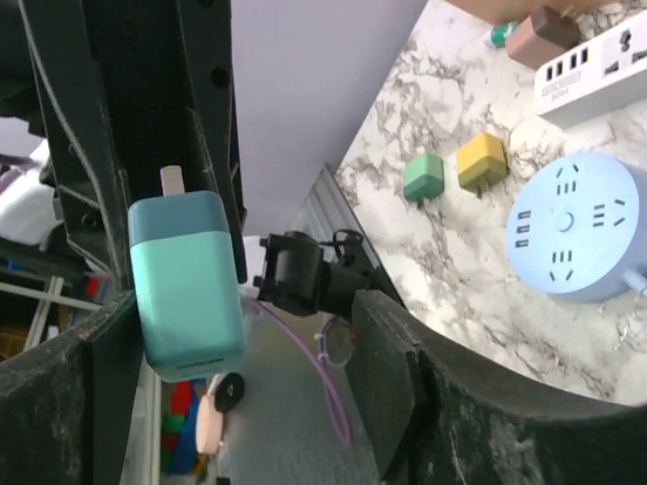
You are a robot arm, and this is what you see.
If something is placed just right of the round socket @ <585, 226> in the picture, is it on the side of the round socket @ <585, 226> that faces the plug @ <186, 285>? No
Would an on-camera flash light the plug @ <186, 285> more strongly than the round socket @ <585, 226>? Yes
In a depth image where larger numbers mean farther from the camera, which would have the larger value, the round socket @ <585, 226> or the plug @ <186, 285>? The round socket
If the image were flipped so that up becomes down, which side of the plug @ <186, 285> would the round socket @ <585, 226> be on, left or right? Right
